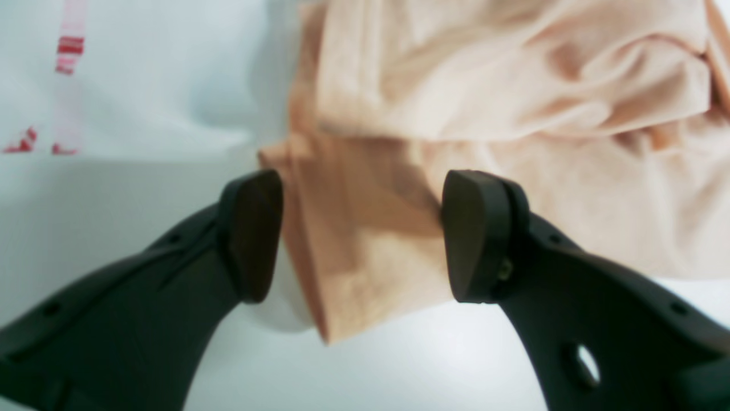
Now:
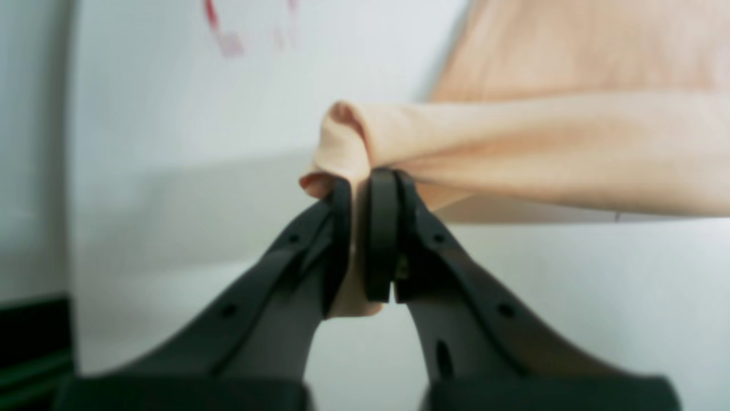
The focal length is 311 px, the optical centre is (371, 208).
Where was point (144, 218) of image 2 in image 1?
out of view
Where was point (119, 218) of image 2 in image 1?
out of view
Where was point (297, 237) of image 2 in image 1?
on the gripper
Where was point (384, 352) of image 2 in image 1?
out of view
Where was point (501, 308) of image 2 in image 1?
on the gripper
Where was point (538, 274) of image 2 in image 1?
out of view
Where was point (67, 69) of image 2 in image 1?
out of view
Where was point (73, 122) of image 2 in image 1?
out of view
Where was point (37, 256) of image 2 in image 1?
out of view
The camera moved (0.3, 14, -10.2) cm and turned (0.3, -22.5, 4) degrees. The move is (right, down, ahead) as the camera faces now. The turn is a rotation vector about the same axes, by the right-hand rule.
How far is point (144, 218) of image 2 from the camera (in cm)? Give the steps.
Same point in image 1: out of view, so can't triangulate
Depth: about 26.0 cm
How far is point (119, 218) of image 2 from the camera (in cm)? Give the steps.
Same point in image 1: out of view, so can't triangulate
Depth: about 26.3 cm
